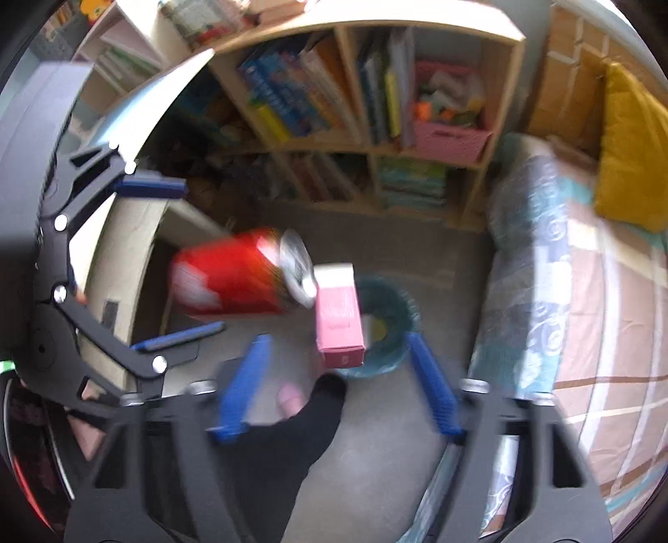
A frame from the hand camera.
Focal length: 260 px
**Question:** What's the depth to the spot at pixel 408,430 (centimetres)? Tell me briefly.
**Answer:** That's 72.8 centimeters.

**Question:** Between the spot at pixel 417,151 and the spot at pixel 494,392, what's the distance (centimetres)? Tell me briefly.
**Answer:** About 59.5 centimeters.

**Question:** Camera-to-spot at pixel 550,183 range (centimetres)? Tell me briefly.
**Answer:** It's about 38.6 centimeters away.

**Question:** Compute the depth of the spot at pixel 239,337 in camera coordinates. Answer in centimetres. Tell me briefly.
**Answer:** Roughly 94.4 centimeters.

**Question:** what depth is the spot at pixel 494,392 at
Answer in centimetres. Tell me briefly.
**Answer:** 7.0 centimeters.

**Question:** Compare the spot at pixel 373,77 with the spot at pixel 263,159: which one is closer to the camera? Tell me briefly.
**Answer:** Looks like the spot at pixel 373,77.

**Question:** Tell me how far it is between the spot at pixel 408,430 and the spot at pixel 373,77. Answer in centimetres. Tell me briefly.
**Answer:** About 99.0 centimeters.

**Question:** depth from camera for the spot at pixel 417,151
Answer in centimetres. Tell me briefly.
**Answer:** The camera is 54.6 centimeters from the spot at pixel 417,151.

